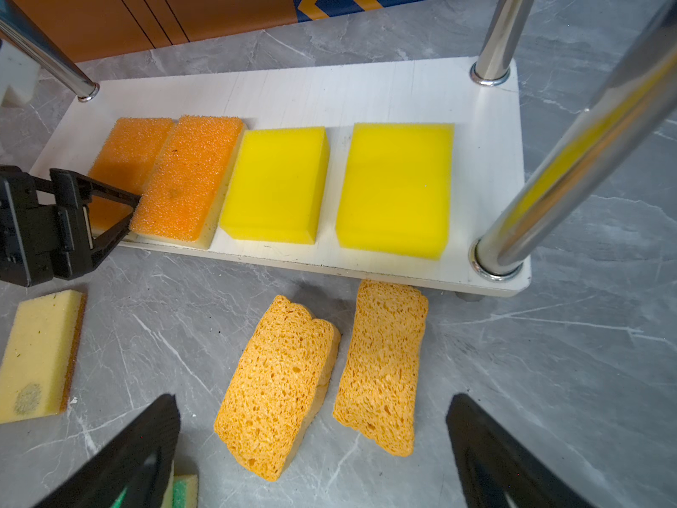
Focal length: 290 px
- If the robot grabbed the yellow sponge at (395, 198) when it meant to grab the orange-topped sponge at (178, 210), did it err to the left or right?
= right
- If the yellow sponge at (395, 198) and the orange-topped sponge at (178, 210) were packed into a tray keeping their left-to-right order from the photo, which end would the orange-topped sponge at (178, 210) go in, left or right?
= left
